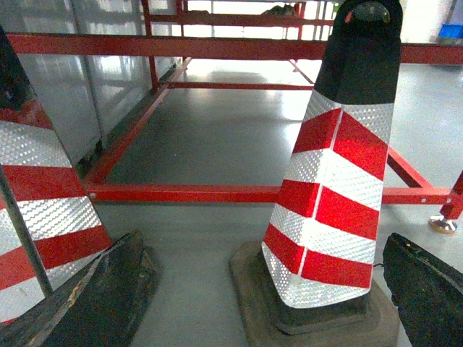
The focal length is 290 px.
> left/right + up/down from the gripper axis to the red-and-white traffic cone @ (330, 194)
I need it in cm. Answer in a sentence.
Move the gripper 15.0 centimeters to the right and 20.6 centimeters down.
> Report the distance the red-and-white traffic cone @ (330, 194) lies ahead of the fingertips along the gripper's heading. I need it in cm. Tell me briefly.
34.3 centimeters along the approach axis.
